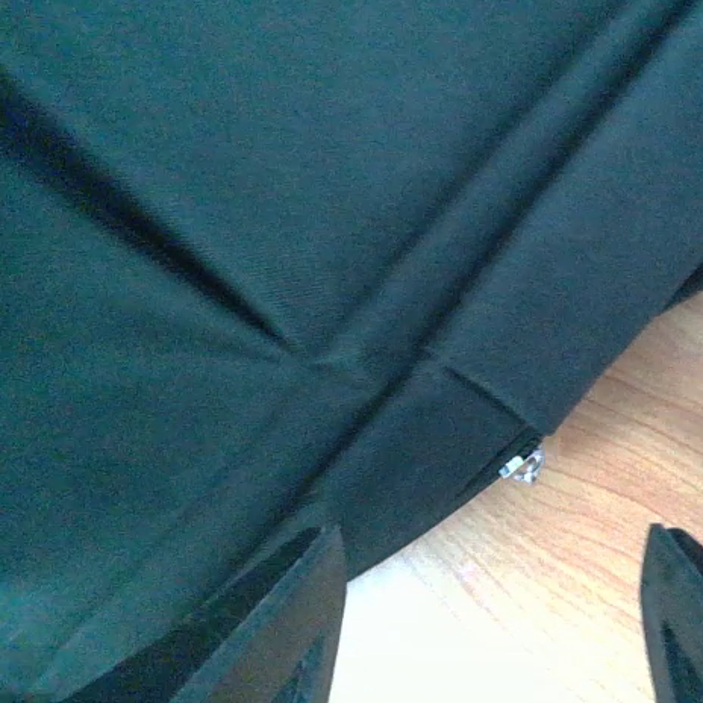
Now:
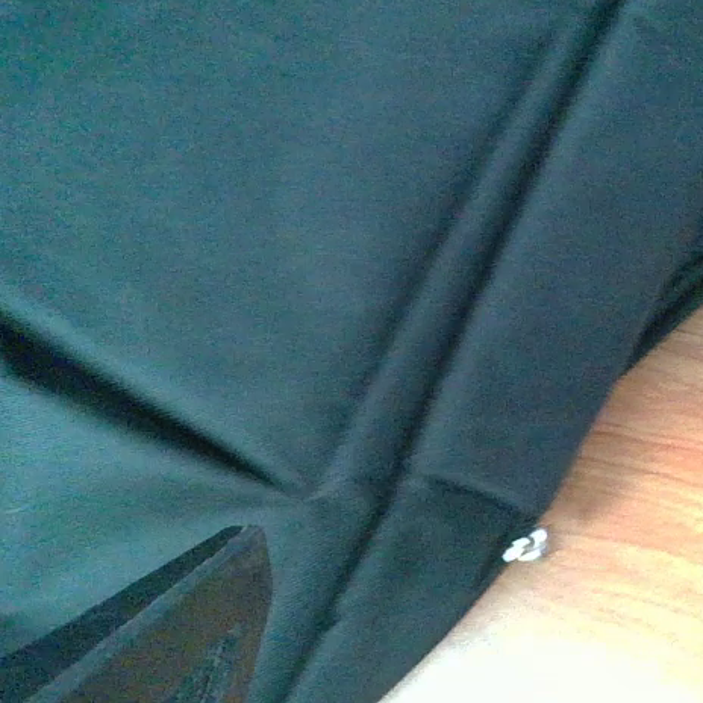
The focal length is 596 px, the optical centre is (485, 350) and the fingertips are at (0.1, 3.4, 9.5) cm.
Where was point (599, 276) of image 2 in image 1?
[665, 204]
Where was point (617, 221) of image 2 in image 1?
[699, 149]
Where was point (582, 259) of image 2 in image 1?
[654, 181]
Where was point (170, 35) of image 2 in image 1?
out of view
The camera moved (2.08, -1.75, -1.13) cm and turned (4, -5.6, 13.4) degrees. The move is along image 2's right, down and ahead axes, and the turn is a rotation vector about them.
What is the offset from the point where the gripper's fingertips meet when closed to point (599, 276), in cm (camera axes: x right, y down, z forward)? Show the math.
Match in image 1: (665, 204)
Lens distortion: small
With the camera's turn undone = (665, 204) rotated by (-4, 5.6, -13.4) degrees = (691, 198)
Disparity in x = 691 - 599 = 92 px
Pixels from centre = 691 - 485 = 206 px
Depth = (focal length * move right - pixels from centre * move ahead) / disparity = (596 * 2.08 - 206 * (-1.13)) / 92 = (1239.68 - (-232.78)) / 92 = 1472.46 / 92 = 16.0 cm
Right of the camera = (x - centre x) * depth / focal length = (599 - 485) * 16.0 / 596 = 3.1 cm
Down from the camera = (y - centre y) * depth / focal length = (276 - 350) * 16.0 / 596 = -2.0 cm
From the fingertips = (right, down, depth) - fingertips = (3.1, -2.0, 16.0) - (0.1, 3.4, 9.5) = (3.0, -5.4, 6.5) cm
Between the fingers? no
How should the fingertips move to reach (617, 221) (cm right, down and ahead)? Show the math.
Match in image 1: (699, 149)
Lens distortion: small
With the camera's turn undone = (699, 149) rotated by (-4, 5.6, -13.4) degrees = (711, 137)
Disparity in x = 711 - 617 = 94 px
Pixels from centre = 711 - 485 = 226 px
Depth = (focal length * move right - pixels from centre * move ahead) / disparity = (596 * 2.08 - 226 * (-1.13)) / 94 = (1239.68 - (-255.38)) / 94 = 1495.06 / 94 = 15.9 cm
Right of the camera = (x - centre x) * depth / focal length = (617 - 485) * 15.9 / 596 = 3.5 cm
Down from the camera = (y - centre y) * depth / focal length = (221 - 350) * 15.9 / 596 = -3.4 cm
From the fingertips = (right, down, depth) - fingertips = (3.5, -3.4, 15.9) - (0.1, 3.4, 9.5) = (3.4, -6.8, 6.4) cm
Between the fingers? no
